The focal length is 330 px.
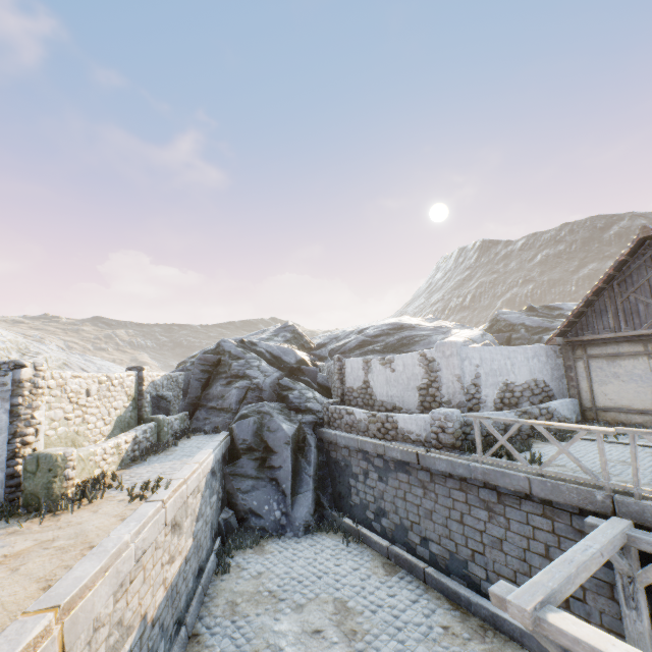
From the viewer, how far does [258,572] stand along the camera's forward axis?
384 inches

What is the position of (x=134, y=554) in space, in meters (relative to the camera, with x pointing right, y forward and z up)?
(-3.08, 5.25, -3.69)

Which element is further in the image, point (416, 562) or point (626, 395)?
point (626, 395)

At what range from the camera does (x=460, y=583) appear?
317 inches

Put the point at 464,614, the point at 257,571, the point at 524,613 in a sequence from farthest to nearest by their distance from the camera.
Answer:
the point at 257,571
the point at 464,614
the point at 524,613

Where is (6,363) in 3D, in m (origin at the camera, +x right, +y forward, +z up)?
(-7.17, 7.32, -0.83)

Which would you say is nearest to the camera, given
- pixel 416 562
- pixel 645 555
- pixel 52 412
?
pixel 645 555

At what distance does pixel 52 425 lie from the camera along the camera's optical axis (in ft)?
27.2

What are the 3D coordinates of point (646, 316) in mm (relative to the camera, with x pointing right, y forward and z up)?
(9613, 9781, 290)

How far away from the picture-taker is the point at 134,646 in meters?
5.24

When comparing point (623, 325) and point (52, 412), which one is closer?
point (52, 412)

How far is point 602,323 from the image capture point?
10.7 m

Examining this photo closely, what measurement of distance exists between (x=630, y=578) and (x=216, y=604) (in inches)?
352

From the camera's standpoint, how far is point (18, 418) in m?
7.18

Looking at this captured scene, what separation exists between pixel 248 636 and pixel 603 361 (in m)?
12.9

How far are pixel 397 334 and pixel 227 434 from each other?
16475 millimetres

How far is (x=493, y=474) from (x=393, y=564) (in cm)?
457

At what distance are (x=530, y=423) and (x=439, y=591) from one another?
200 inches

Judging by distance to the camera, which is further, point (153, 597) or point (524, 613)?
point (153, 597)

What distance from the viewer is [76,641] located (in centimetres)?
388

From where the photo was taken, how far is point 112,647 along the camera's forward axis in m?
4.61

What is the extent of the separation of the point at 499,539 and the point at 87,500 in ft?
30.9

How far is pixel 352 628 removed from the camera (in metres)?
7.42
